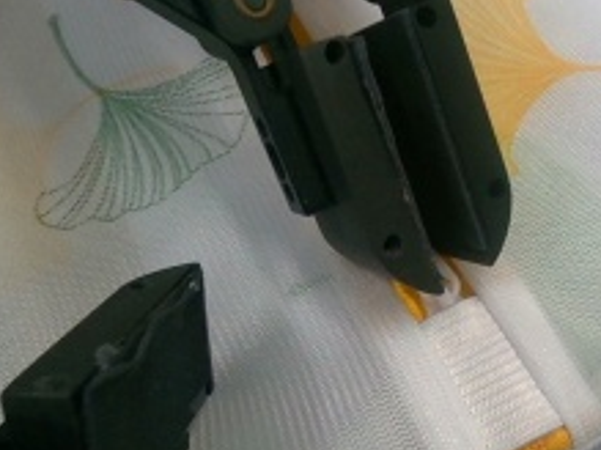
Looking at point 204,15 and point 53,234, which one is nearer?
point 204,15

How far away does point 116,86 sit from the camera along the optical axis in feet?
0.457

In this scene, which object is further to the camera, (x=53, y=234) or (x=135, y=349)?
(x=53, y=234)

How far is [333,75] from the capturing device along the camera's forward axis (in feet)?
0.258

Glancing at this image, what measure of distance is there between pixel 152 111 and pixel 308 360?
0.216 ft

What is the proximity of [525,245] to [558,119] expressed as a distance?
0.100 ft

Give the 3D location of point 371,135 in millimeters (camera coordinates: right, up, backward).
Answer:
(10, 12, -82)

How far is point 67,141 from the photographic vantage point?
135mm

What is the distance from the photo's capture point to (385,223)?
0.083 meters

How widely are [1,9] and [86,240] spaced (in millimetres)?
71

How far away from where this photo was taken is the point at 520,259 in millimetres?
103

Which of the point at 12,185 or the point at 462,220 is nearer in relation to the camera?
the point at 462,220

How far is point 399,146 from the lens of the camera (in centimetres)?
9.6

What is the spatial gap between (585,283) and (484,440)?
1.34 inches

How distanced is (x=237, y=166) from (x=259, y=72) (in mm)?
43

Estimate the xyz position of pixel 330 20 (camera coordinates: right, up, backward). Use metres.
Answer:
(0.007, 0.046, -0.137)

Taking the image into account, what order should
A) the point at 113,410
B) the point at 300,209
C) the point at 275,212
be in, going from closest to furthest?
the point at 113,410 < the point at 300,209 < the point at 275,212

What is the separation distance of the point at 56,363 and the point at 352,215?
0.040 m

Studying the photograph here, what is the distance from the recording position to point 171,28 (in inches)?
5.69

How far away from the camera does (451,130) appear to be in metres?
0.086

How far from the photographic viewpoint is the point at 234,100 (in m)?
0.131

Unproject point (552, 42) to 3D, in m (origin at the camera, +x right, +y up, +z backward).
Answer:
(0.055, 0.040, -0.126)

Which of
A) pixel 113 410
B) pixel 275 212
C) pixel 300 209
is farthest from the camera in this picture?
pixel 275 212
